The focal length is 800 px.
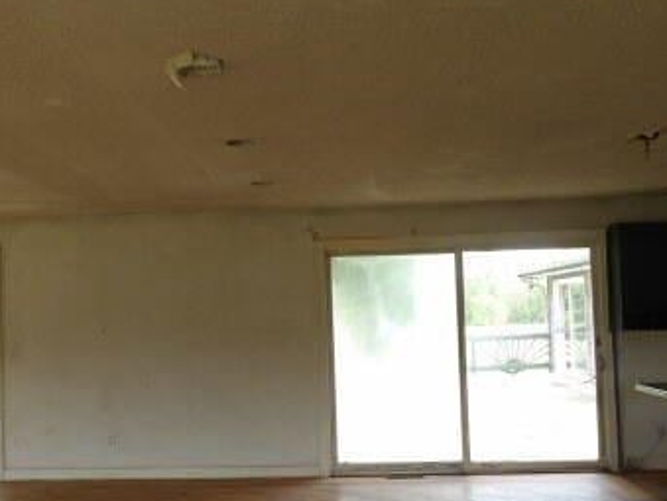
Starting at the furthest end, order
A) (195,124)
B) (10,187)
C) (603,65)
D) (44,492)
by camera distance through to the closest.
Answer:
(44,492)
(10,187)
(195,124)
(603,65)

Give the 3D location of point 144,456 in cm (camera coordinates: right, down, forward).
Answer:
(-174, 190, 718)

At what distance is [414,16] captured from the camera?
2682mm

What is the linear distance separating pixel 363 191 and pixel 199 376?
2.32 meters

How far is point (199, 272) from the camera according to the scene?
24.0ft

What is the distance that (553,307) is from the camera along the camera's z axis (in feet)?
24.6

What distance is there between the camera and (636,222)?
289 inches

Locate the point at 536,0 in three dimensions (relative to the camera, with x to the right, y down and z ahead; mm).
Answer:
(629, -785, 2615)

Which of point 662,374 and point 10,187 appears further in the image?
point 662,374

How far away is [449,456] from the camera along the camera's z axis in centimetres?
736

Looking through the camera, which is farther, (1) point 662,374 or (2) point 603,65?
(1) point 662,374

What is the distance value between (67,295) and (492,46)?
5.36m

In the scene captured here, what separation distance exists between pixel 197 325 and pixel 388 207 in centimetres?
205

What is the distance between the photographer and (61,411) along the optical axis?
23.5 ft

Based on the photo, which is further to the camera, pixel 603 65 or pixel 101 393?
pixel 101 393

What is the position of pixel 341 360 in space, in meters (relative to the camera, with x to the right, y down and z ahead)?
(0.06, 1.01, 7.38)

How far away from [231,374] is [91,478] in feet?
5.30

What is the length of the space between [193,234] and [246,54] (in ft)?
14.9

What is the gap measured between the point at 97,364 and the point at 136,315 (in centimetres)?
58

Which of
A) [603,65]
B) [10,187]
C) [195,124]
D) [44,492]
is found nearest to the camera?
[603,65]

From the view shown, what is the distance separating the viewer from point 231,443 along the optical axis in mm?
7218

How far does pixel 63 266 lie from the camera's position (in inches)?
286

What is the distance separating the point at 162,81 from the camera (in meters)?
3.23
